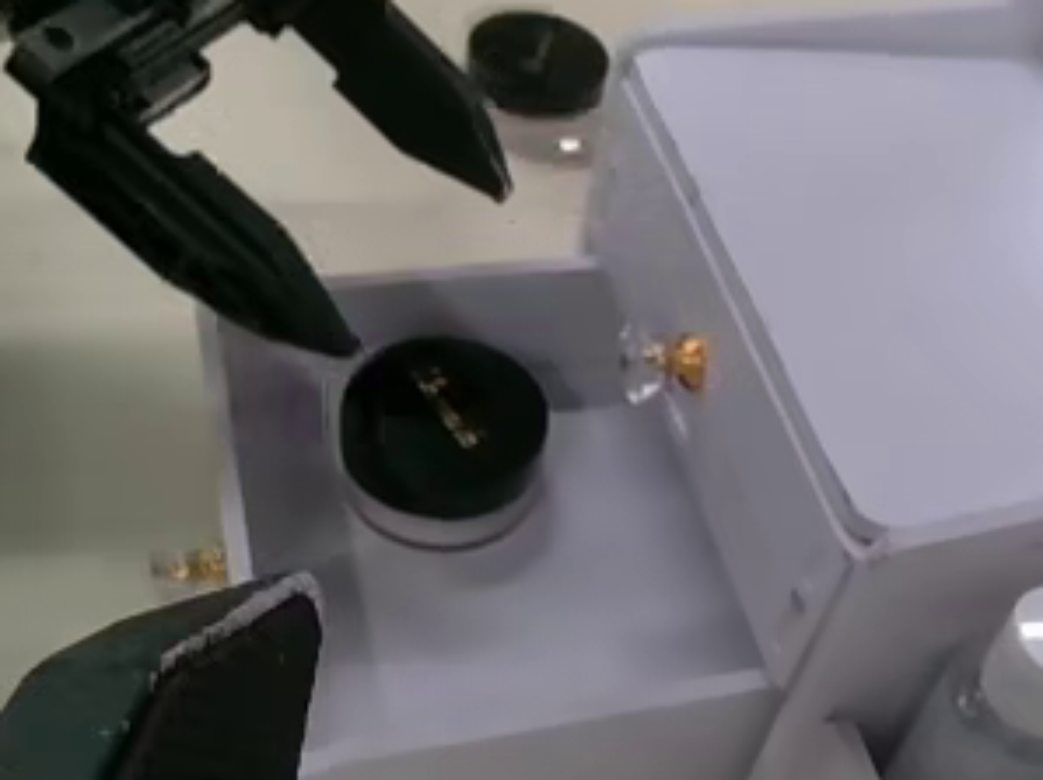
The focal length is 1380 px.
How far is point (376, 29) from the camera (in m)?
0.339
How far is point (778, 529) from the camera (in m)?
0.294
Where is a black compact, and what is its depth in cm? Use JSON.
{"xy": [442, 414], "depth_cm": 35.5}
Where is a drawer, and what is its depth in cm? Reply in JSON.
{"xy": [785, 554], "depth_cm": 29.1}
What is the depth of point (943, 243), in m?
0.318
